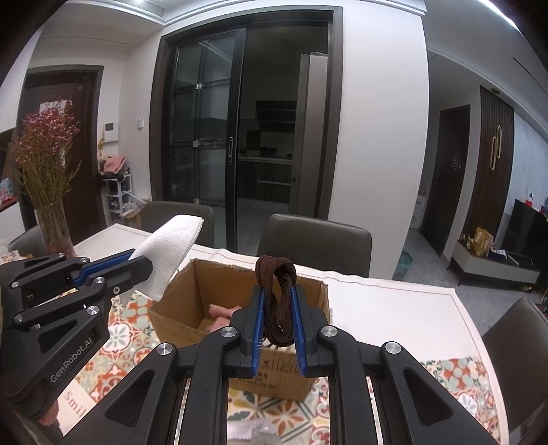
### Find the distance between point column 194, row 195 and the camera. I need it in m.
Around 1.7 meters.

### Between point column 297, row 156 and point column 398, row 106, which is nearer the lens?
Point column 398, row 106, by the look of it.

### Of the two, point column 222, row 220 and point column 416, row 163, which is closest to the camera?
Point column 416, row 163, it seems.

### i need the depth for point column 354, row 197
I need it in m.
Its depth is about 1.3 meters.

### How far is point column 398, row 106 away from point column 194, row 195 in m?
1.7 meters or so.

